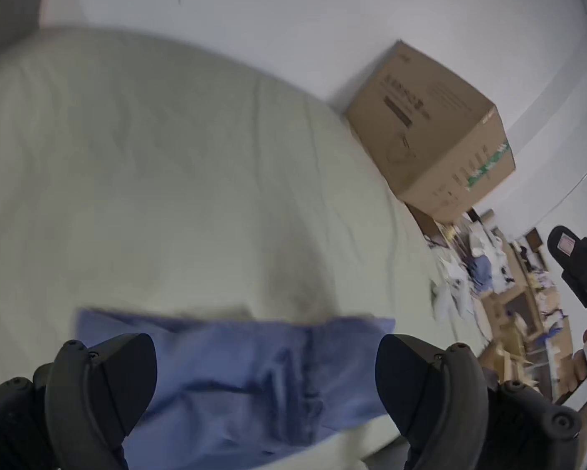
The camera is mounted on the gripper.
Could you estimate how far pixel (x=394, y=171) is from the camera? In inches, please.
33.1in
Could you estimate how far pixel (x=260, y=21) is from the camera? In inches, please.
26.3in
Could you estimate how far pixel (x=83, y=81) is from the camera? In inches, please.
11.4in
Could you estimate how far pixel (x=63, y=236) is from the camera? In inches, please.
7.1in
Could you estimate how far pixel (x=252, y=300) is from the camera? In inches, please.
11.3in
